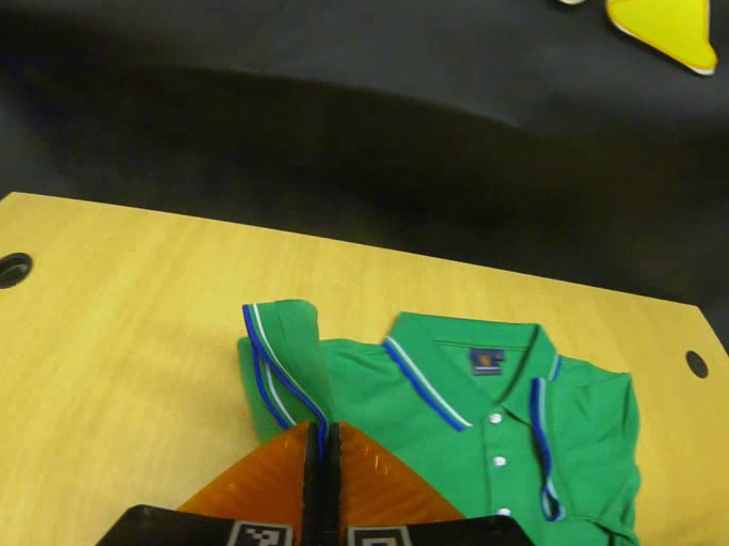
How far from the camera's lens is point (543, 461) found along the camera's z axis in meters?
0.180

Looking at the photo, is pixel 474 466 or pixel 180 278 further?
pixel 180 278

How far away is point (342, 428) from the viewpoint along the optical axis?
13.5 centimetres

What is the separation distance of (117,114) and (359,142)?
0.735 ft

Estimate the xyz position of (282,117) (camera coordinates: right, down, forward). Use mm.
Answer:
(-63, -146, 249)

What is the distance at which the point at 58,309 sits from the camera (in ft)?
0.550

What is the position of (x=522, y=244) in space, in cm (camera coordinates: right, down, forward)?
(19.3, -3.7, 38.3)

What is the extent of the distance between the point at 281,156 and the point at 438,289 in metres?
0.190

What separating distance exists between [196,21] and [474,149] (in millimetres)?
270

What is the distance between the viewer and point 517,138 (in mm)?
279

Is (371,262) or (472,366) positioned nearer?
(472,366)

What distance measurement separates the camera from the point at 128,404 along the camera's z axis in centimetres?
14.8

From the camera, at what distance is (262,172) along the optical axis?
0.285 m

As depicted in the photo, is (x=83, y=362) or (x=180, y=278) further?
(x=180, y=278)

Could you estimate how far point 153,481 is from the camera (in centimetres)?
12.2

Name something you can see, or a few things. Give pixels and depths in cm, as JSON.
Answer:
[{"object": "green shirt", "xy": [477, 410], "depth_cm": 20.6}, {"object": "wooden table", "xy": [51, 389], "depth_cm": 13.0}]

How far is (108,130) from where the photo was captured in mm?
224

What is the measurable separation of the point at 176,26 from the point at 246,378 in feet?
0.985
